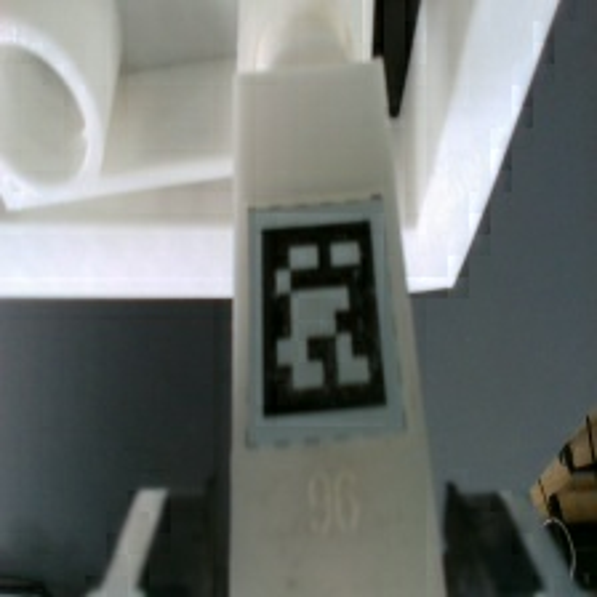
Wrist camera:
| 3D distance between the point at x=569, y=323 and the point at x=371, y=505 | 204 mm |
| camera range to the point at x=337, y=73 | 84 mm |
| viewer distance to the point at x=371, y=505 | 63 mm |
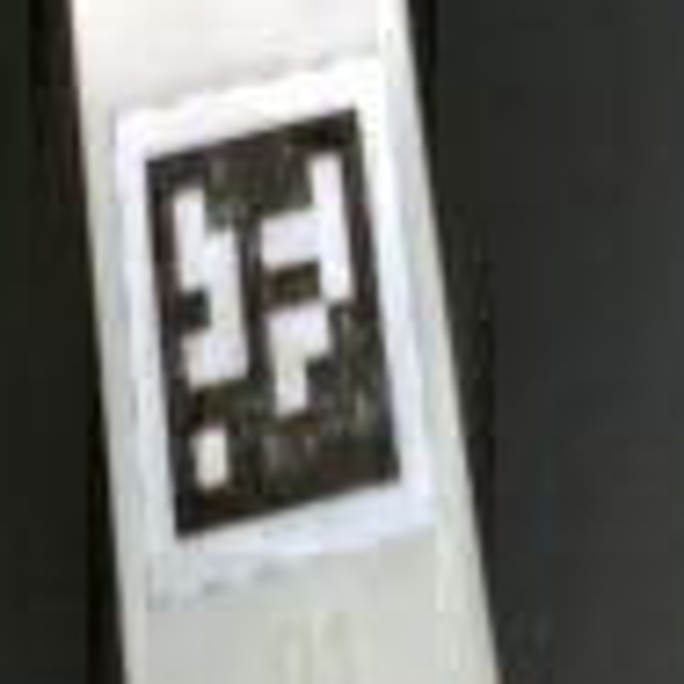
| 3D distance between the point at x=3, y=542 and the point at x=280, y=61 | 45 mm |
| camera range to the point at x=18, y=389 | 125 mm |
| viewer distance to the point at x=280, y=61 | 103 mm |
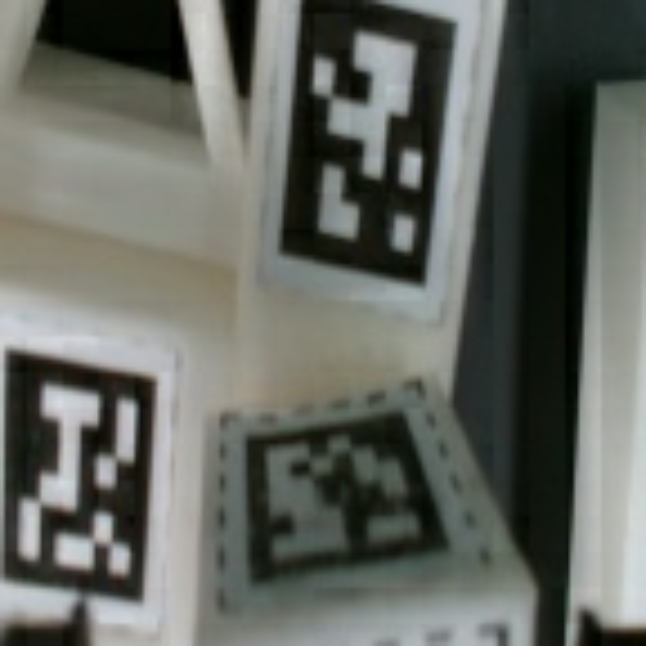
| 3D distance between the point at x=195, y=388 and the point at x=257, y=177 | 20 mm |
| camera range to the point at x=217, y=240 | 106 mm |
| viewer distance to the point at x=589, y=320 | 209 mm |
